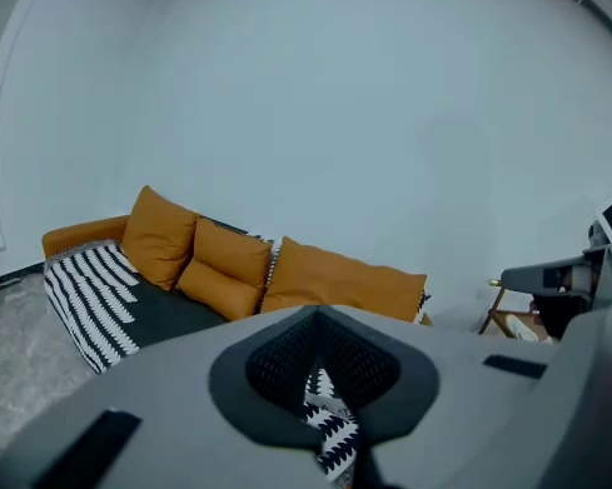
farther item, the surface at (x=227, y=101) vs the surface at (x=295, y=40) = surface at (x=227, y=101)
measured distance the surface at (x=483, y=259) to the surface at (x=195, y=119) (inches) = 55.9
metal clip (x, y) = Not in view.
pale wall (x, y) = (x=389, y=121)
